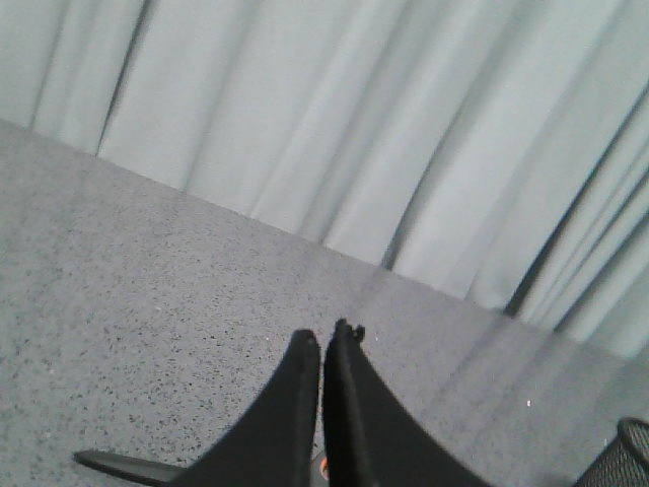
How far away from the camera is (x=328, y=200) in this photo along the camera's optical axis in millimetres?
664

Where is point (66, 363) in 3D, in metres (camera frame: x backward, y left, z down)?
(-0.303, 0.155, 0.084)

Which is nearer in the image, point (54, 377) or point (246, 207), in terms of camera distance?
point (54, 377)

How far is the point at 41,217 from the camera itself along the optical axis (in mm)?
422

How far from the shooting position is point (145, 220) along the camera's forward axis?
19.83 inches

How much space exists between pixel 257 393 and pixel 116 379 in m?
0.10

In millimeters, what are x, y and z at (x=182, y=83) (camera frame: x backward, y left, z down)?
(-552, 157, -153)

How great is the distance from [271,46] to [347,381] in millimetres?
538

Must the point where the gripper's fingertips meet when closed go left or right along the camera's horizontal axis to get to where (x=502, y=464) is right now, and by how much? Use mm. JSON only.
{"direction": "right", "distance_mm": 151}

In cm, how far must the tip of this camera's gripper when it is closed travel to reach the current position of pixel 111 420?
22.0

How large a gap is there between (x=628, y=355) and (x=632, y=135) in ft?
1.41

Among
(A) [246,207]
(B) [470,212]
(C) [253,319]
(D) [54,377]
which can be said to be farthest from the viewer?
(B) [470,212]

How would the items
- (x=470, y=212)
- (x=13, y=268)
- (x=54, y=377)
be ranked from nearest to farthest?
(x=54, y=377)
(x=13, y=268)
(x=470, y=212)

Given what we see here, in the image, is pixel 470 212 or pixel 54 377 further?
pixel 470 212

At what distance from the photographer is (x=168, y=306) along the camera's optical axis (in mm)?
399

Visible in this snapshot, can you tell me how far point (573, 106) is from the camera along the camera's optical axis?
2.243 ft

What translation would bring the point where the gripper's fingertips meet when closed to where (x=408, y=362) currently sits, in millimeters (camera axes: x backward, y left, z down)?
(-389, -84, 107)

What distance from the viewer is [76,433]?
0.877ft

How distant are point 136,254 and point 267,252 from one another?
6.45 inches

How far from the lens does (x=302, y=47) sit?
568mm

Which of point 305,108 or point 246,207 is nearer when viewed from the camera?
point 305,108

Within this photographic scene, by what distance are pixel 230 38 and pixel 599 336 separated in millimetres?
784

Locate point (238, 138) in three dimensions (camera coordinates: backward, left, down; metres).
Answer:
(-0.605, 0.105, -0.103)

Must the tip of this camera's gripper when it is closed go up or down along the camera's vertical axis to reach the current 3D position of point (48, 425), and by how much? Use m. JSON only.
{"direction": "down", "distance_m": 0.072}

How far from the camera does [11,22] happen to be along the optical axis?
504 millimetres

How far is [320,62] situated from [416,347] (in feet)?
1.10

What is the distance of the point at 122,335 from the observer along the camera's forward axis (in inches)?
13.65
